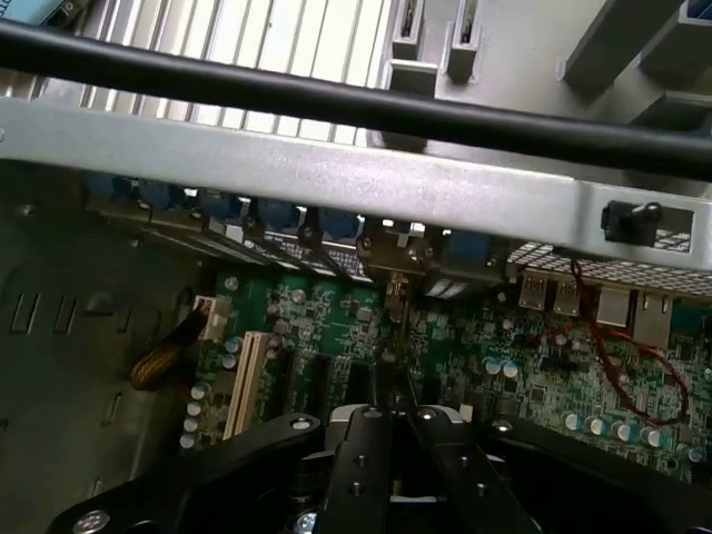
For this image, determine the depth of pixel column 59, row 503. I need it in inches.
I'd say 6.9 inches.
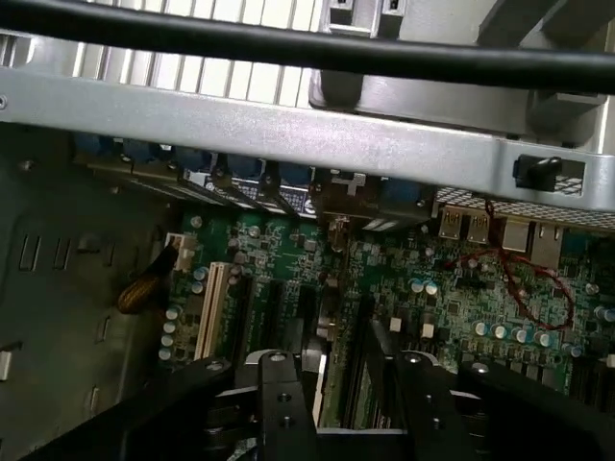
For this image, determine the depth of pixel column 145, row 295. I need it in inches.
I'd say 7.8 inches.
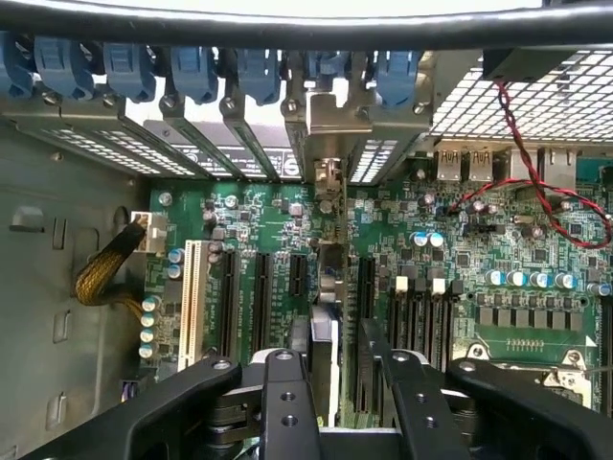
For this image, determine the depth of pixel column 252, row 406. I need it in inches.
I'd say 3.9 inches.
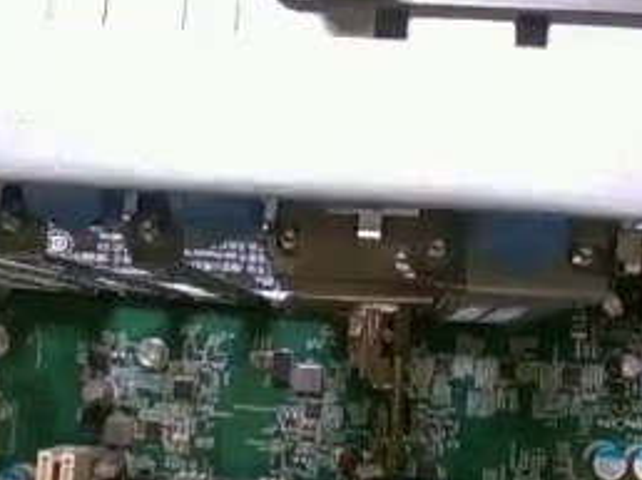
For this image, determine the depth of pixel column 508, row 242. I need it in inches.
I'd say 5.2 inches.
